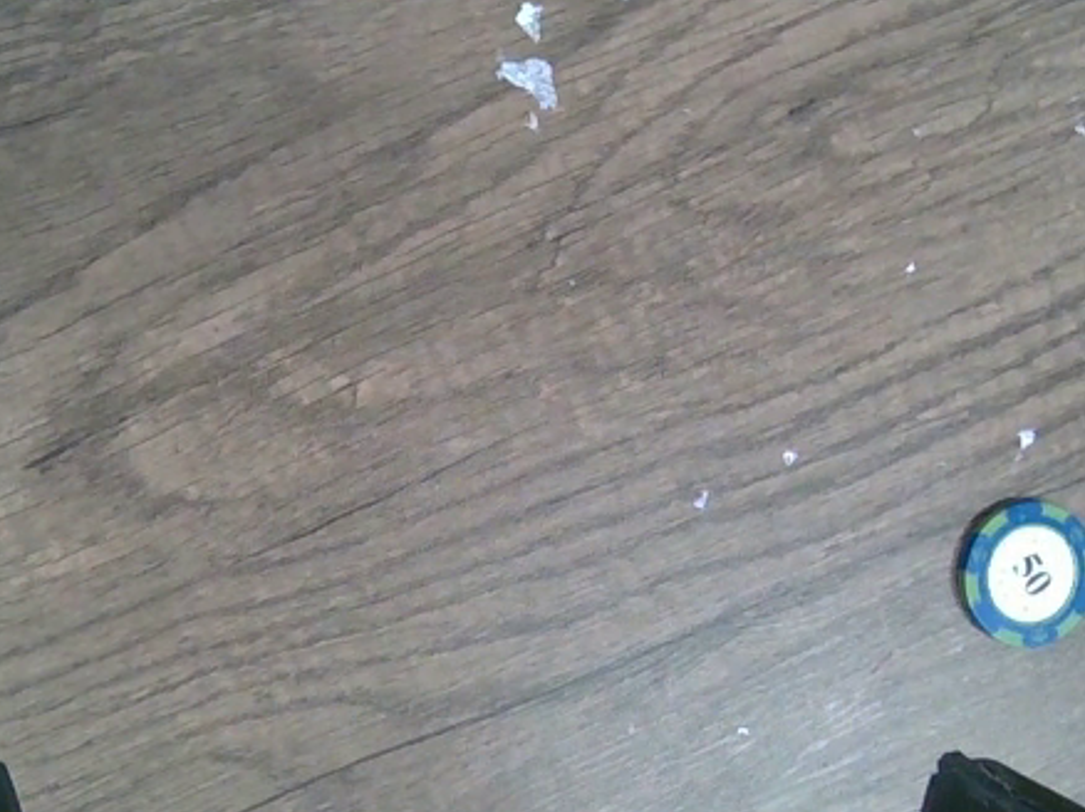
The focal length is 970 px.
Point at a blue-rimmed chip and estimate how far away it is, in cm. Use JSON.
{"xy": [1031, 568], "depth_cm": 26.1}
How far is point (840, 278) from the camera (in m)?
0.252
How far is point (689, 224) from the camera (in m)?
0.245
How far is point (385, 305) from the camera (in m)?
0.236
